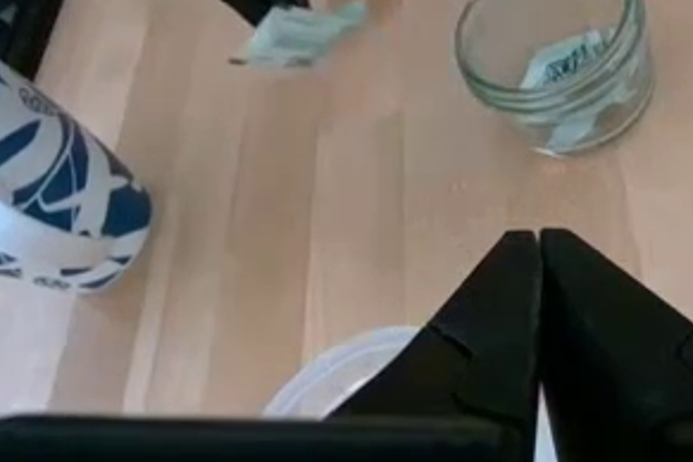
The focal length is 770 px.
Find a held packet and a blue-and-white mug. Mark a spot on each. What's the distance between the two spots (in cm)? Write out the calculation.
Held packet: at (298, 34), depth ≈ 29.9 cm
Blue-and-white mug: at (3, 177), depth ≈ 31.4 cm
Offset in the image plane ≈ 13.7 cm
Depth offset = 31.4 − 29.9 = 1.5 cm
Total distance = √(offset in the image plane² + depth offset²) = √(13.7² + 1.5²) = 13.8 cm
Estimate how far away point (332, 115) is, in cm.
38.1
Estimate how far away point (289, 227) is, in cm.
35.2
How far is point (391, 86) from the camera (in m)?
0.37
